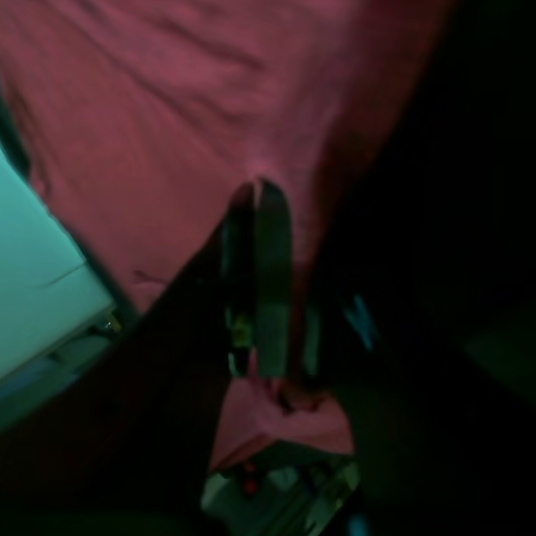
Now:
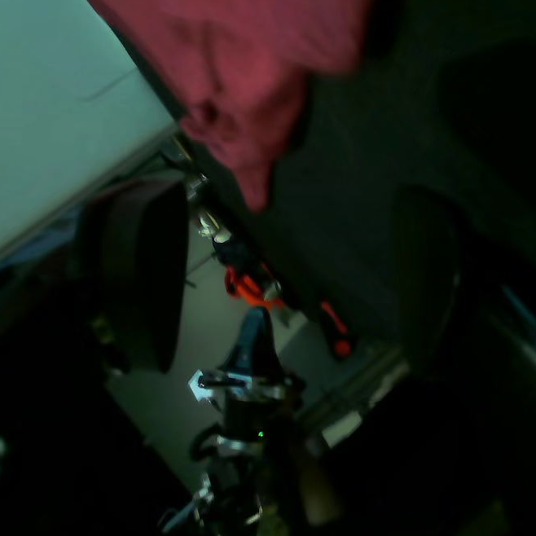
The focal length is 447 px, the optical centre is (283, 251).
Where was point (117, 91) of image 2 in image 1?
[67, 281]
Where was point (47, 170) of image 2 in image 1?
[2, 343]
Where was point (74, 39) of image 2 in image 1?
[36, 242]
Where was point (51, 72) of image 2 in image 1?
[14, 267]
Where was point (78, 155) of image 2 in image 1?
[30, 330]
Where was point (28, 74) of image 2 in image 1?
out of view
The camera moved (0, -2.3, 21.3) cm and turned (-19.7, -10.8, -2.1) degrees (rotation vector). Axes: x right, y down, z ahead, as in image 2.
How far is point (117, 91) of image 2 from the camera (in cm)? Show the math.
In image 1: (67, 281)
Lens distortion: small
Corrected for the turn = (67, 281) rotated by (19.7, 10.8, 2.1) degrees = (160, 121)
Shift in x = 160 - 117 = 43 px
Pixels from centre = 160 - 283 = -123 px
Depth = (focal length × move right - pixels from centre × move ahead) / shift = (447 × 0 - (-123) × 21.3) / 43 = (0 - (-2619.9)) / 43 = 2619.9 / 43 = 60.9 cm
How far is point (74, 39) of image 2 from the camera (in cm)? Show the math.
In image 1: (36, 242)
Lens distortion: small
Corrected for the turn = (36, 242) rotated by (19.7, 10.8, 2.1) degrees = (128, 80)
Shift in x = 128 - 74 = 54 px
Pixels from centre = 128 - 283 = -155 px
Depth = (focal length × move right - pixels from centre × move ahead) / shift = (447 × 0 - (-155) × 21.3) / 54 = (0 - (-3301.5)) / 54 = 3301.5 / 54 = 61.1 cm
